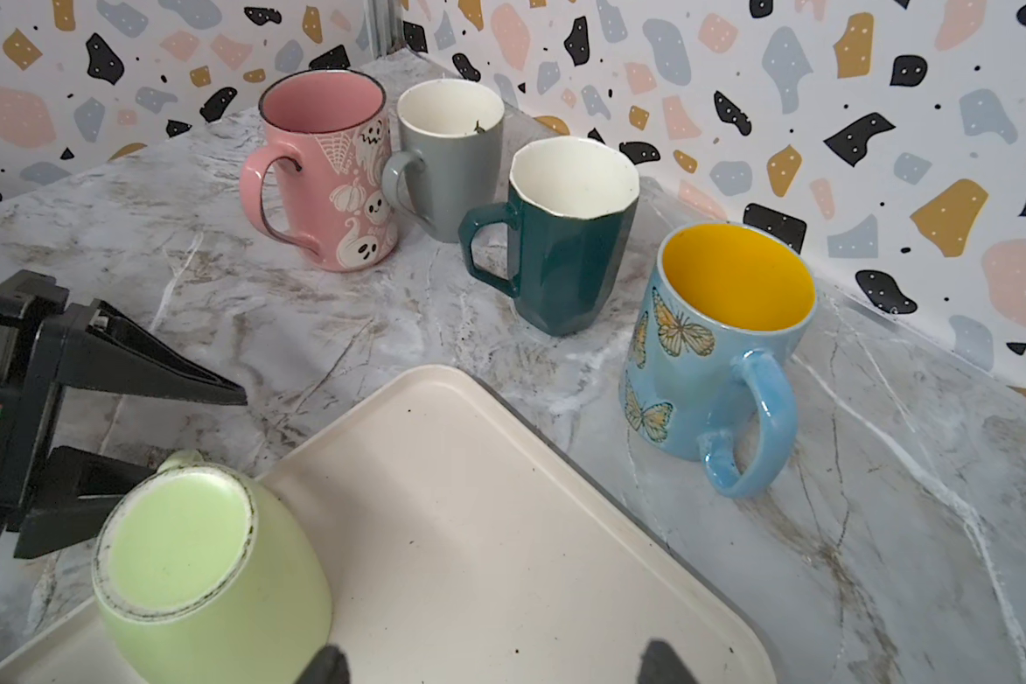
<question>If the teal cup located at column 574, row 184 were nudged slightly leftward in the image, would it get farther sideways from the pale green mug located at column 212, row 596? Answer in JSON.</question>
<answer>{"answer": "no"}</answer>
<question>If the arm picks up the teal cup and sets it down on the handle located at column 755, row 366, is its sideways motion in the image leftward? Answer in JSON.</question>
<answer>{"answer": "no"}</answer>
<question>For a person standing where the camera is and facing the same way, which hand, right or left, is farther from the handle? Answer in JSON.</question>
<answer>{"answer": "left"}</answer>
